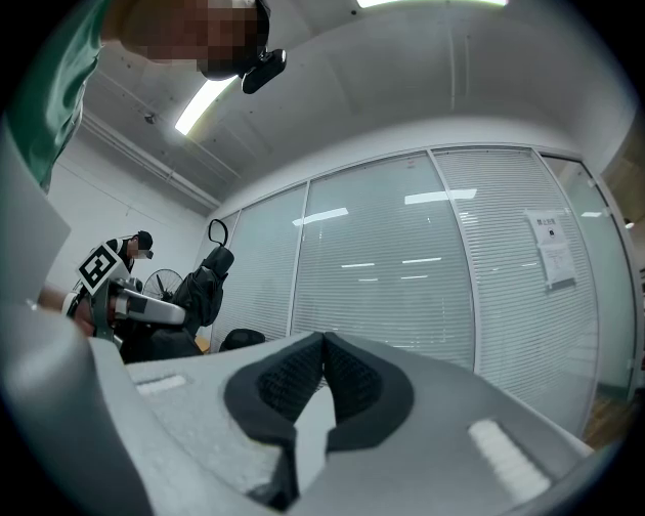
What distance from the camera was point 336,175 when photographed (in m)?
1.336

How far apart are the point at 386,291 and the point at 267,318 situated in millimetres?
880

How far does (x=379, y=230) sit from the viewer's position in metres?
0.961

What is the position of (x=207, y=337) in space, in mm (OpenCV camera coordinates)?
(-1305, 902, 1414)

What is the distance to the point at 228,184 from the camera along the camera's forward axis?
2.739 metres

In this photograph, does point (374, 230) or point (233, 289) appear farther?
point (233, 289)

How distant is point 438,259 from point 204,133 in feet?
12.659

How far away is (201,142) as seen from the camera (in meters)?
2.129

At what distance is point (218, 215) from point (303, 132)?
198.3cm

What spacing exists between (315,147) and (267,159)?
3.401 ft

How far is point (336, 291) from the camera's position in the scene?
95.4cm

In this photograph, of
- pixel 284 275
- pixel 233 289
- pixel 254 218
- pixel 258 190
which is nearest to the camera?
pixel 284 275

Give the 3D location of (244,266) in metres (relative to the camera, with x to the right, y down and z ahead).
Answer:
(-0.791, 0.089, 1.470)

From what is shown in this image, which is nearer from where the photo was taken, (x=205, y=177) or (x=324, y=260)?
(x=324, y=260)

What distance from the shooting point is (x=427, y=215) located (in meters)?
0.840

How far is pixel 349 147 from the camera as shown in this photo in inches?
55.54

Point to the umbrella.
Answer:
(205,282)

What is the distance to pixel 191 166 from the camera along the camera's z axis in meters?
2.306
